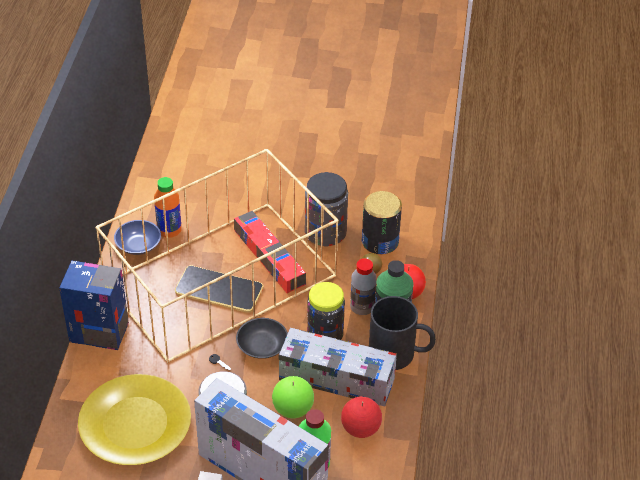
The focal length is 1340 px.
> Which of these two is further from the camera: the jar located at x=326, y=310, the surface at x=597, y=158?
The surface at x=597, y=158
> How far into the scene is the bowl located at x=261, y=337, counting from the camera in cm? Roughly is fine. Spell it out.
Two hundred forty-eight centimetres
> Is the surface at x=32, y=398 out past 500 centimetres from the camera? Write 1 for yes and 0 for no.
0
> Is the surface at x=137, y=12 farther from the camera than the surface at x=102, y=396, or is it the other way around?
The surface at x=137, y=12
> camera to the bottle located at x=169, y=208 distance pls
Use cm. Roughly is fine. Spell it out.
Two hundred sixty-one centimetres
